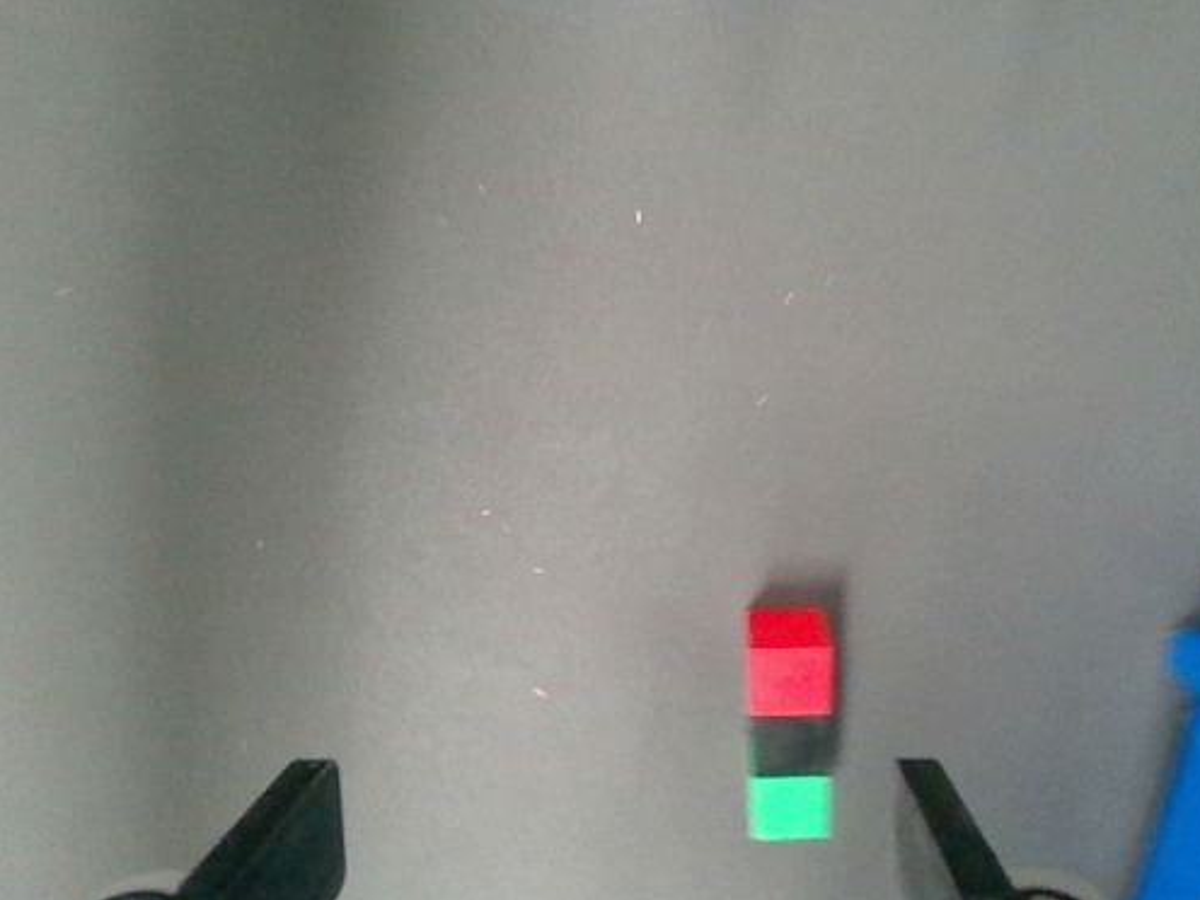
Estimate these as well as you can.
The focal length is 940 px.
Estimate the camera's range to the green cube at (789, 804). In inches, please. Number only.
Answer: 16.4
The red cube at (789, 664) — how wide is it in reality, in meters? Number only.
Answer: 0.036
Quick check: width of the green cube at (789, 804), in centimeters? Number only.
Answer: 3.7
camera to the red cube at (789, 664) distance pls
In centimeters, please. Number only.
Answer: 40.2
